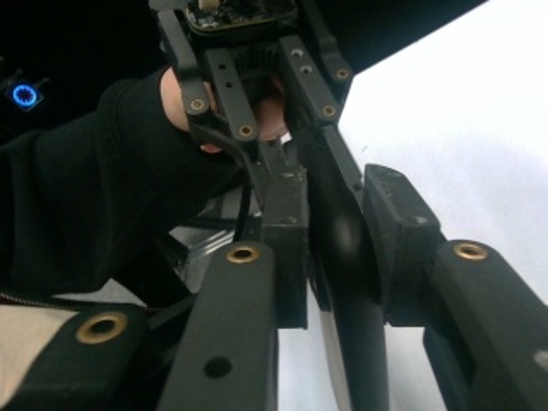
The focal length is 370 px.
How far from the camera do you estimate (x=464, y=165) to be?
0.302 m

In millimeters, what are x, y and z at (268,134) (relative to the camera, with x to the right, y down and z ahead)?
(-3, -41, 215)

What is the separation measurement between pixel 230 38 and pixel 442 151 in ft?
0.772

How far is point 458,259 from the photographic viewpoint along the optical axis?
67 mm

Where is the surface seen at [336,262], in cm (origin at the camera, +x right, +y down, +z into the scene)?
(1.5, 1.4, 8.8)

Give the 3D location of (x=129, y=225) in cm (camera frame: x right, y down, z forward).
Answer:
(-12.0, 1.7, 32.4)

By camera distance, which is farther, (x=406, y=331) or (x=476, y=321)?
(x=406, y=331)

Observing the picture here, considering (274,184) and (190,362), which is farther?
(274,184)

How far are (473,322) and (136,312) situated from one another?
5.4 centimetres

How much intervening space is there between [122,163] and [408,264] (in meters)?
0.260

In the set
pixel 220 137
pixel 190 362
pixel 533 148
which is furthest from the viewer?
pixel 533 148

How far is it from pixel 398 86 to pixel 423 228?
39.3 cm

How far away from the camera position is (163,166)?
0.913ft

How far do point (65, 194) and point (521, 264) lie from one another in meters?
0.351

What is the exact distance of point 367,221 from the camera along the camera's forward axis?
0.092m

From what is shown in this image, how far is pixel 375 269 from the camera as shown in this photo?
3.37 inches

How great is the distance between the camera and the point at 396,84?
16.67 inches

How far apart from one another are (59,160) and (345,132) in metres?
0.280

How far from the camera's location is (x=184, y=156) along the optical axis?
0.271 meters

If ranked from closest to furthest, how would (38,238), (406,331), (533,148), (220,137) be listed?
(220,137)
(406,331)
(533,148)
(38,238)

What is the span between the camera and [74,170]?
31.6cm

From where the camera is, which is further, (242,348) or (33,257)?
(33,257)

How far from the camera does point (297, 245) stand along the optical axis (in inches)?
3.06
